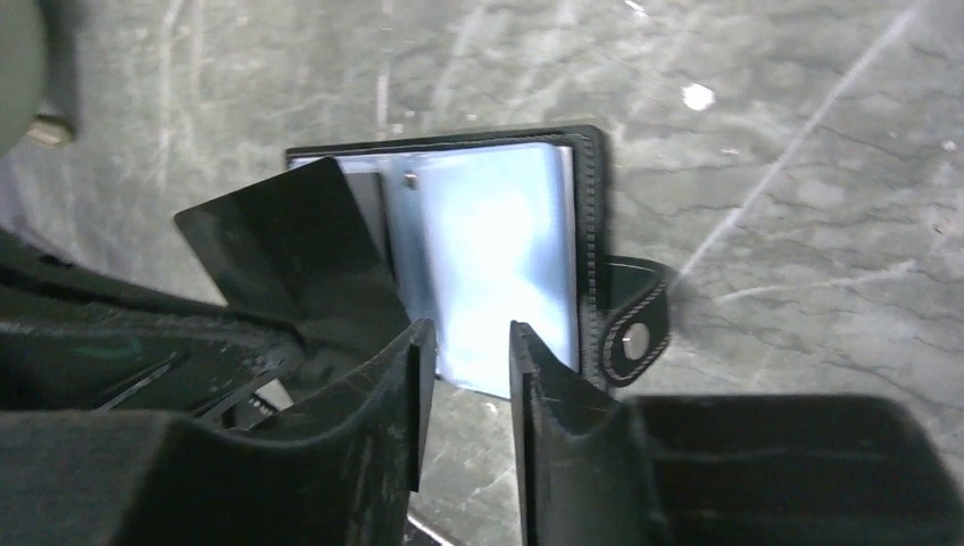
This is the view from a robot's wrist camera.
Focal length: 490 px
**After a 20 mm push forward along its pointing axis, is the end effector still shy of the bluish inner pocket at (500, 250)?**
Yes

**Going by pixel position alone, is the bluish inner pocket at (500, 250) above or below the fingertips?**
Above

